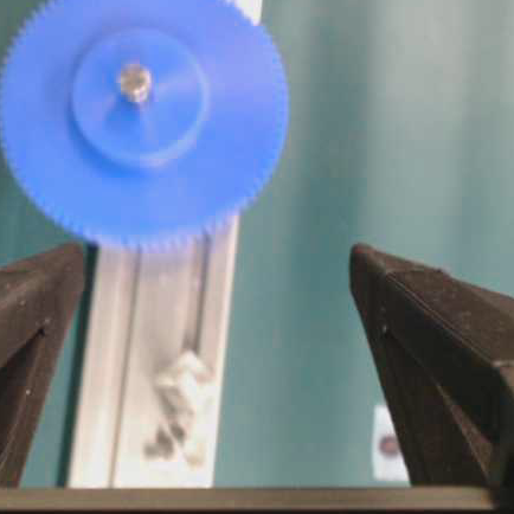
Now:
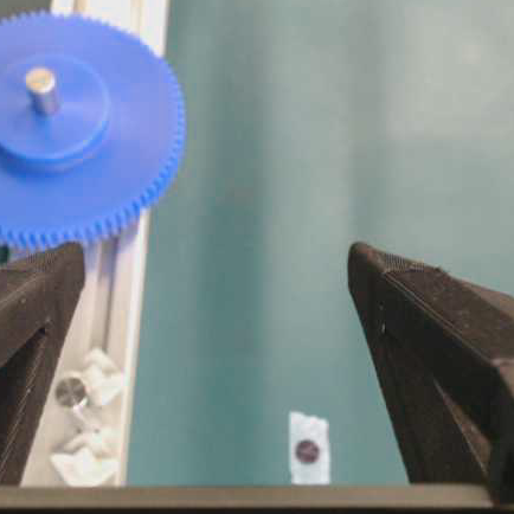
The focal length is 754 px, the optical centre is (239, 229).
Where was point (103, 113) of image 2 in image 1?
[201, 105]
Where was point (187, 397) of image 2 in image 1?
[279, 396]
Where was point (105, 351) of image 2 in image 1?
[198, 355]
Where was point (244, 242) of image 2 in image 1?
[343, 224]
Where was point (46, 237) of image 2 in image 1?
[139, 244]
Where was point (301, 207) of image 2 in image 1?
[407, 185]
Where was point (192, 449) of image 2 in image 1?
[282, 451]
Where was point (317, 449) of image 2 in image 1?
hidden
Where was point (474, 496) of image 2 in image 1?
on the gripper
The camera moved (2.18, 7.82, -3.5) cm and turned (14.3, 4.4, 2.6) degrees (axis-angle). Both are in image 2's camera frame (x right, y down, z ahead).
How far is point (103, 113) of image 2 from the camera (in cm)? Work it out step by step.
Match in image 1: (201, 105)
Lens distortion: small
Corrected for the turn = (201, 105) rotated by (-14.3, -4.4, -2.6) degrees = (142, 297)
Parallax in y = 297 - 113 = 184 px
Pixels from centre = 297 - 229 = 68 px
Depth = (focal length * move down - pixels from centre * move ahead) / parallax = (754 * 7.82 - 68 * (-3.5)) / 184 = (5896.28 - (-238)) / 184 = 6134.28 / 184 = 33.3 cm
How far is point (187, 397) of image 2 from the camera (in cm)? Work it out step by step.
Match in image 1: (279, 396)
Lens distortion: small
Corrected for the turn = (279, 396) rotated by (-14.3, -4.4, -2.6) degrees = (235, 608)
Parallax in y = 608 - 397 = 211 px
Pixels from centre = 608 - 229 = 379 px
Depth = (focal length * move down - pixels from centre * move ahead) / parallax = (754 * 7.82 - 379 * (-3.5)) / 211 = (5896.28 - (-1326.5)) / 211 = 7222.78 / 211 = 34.2 cm
